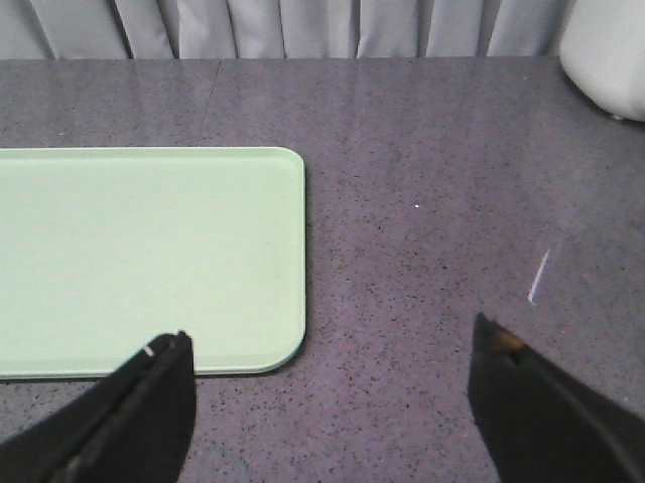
[request] How far should you strafe to line up with the light green tray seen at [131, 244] in mm? Count right as positive.
[reply] -167
[request] What's the distance from my viewpoint to the light green tray in mm?
[reply] 429
